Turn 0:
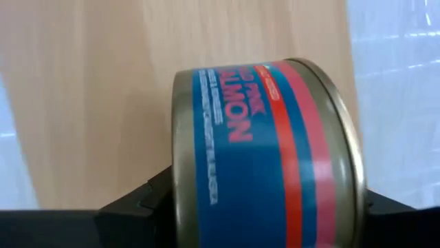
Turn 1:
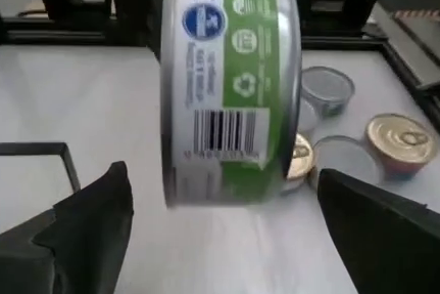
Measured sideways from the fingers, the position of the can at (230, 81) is 3 mm to the left.
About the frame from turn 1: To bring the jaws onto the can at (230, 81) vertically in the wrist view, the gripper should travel 37 mm up.
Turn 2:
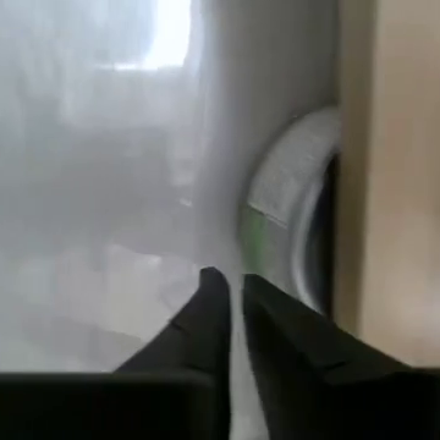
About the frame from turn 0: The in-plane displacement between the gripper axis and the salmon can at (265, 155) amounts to 0 mm to the right and 29 mm up.
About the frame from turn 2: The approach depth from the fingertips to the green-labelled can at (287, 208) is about 27 mm.
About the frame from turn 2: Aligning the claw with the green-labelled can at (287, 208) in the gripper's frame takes 17 mm to the right and 14 mm up.
